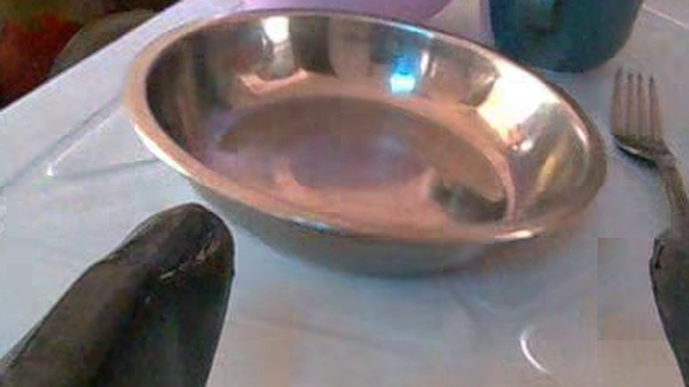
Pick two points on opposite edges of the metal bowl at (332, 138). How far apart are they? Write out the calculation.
True size ≈ 12.5 cm
Edges: (125, 101), (599, 187)
Apparent size = √((599 − 125)² + (187 − 101)²) = 482 px
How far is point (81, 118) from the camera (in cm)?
20.7
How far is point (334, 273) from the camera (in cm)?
16.3
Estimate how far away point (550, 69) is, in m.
0.306
